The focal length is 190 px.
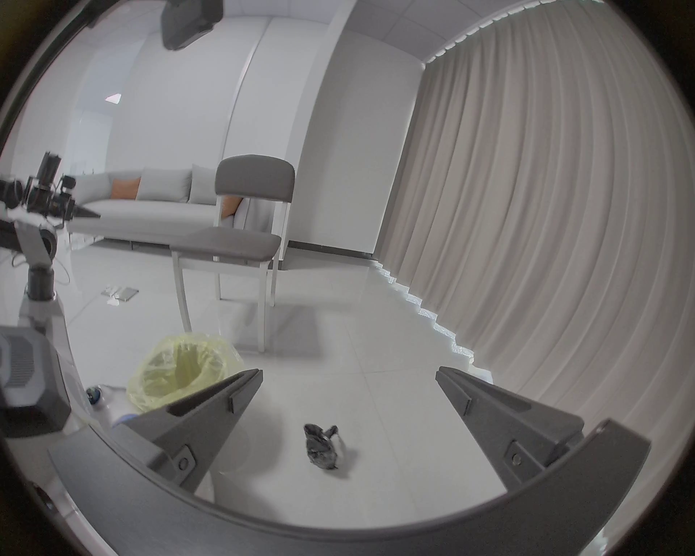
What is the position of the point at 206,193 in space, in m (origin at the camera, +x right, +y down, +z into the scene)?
(-1.379, -0.837, 1.484)

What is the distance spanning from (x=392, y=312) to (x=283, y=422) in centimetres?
104.7

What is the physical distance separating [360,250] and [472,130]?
5.923 feet

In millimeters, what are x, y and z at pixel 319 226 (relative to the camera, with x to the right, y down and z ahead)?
(-337, -630, 2212)

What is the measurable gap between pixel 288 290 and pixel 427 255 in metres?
1.165

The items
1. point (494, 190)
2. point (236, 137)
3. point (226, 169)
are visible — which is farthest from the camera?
point (236, 137)

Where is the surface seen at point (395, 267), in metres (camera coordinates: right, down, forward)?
(0.509, -0.115, 1.948)

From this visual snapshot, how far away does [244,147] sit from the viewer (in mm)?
1636

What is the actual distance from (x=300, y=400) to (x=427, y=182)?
189.7cm

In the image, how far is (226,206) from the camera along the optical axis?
1177 mm

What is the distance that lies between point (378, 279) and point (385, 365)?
3.931 feet

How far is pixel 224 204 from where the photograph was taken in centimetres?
116.9

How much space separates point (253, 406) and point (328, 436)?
0.304m

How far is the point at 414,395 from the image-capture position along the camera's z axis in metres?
0.711

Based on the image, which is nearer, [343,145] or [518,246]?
[518,246]

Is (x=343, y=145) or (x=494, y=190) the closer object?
(x=494, y=190)

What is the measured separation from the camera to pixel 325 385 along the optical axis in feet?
2.236

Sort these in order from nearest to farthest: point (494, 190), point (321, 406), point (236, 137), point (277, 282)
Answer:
point (321, 406)
point (494, 190)
point (277, 282)
point (236, 137)

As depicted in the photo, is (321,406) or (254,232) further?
(254,232)

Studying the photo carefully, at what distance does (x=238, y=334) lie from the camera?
795 mm

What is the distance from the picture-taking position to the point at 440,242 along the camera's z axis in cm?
142.1

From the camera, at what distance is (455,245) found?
123.6 centimetres

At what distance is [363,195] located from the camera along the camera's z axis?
2174 millimetres
